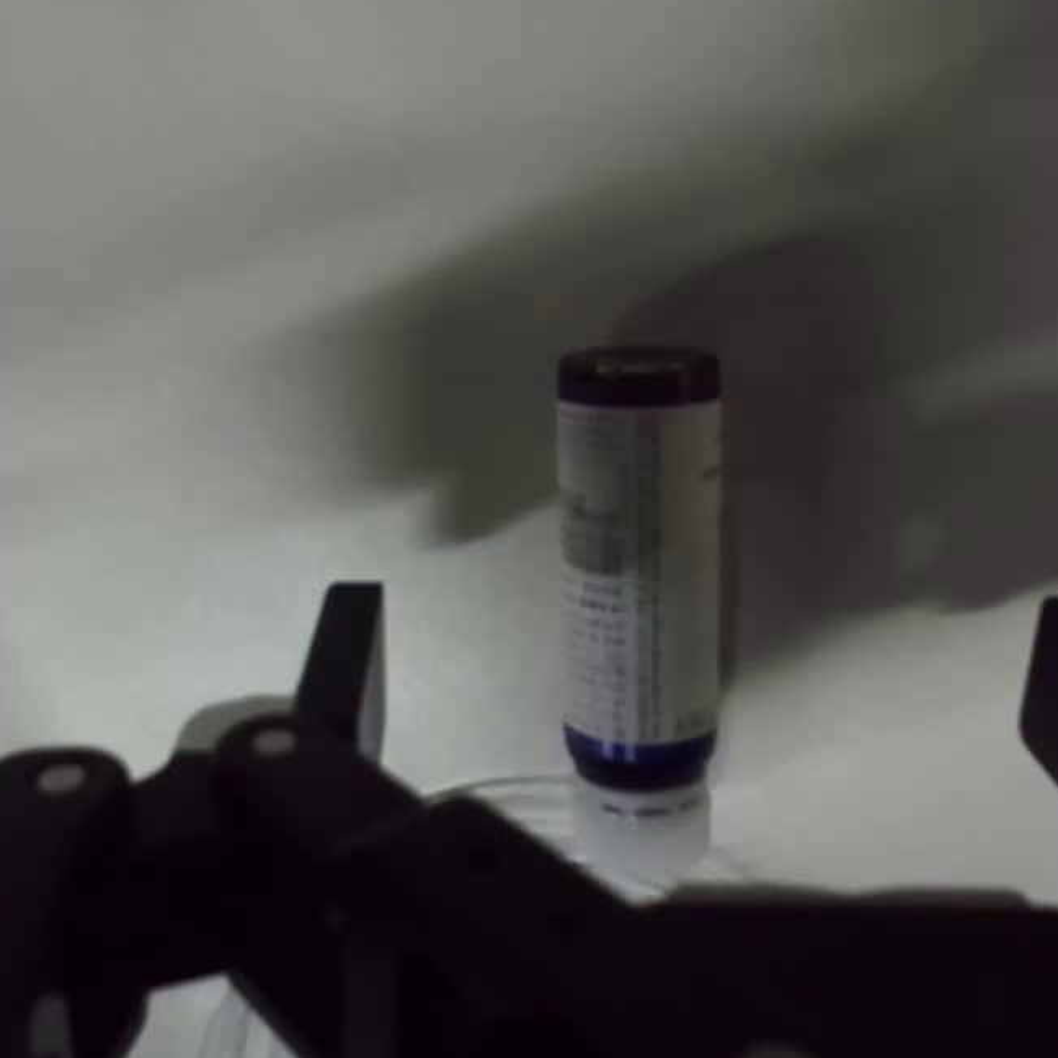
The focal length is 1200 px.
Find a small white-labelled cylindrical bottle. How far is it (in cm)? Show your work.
Pixel: (644, 572)
Endpoints: (638, 348), (645, 814)
Size in pixels = sqrt((645 - 638)^2 + (814 - 348)^2) = 466 px
Physical size ≈ 7.4 cm
Distance = focal length * physical size / size in pixels = 1200 * 7.4 / 466 = 19.1 cm
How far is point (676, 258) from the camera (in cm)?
18.3
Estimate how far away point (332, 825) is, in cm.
10.0
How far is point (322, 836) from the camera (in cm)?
9.9
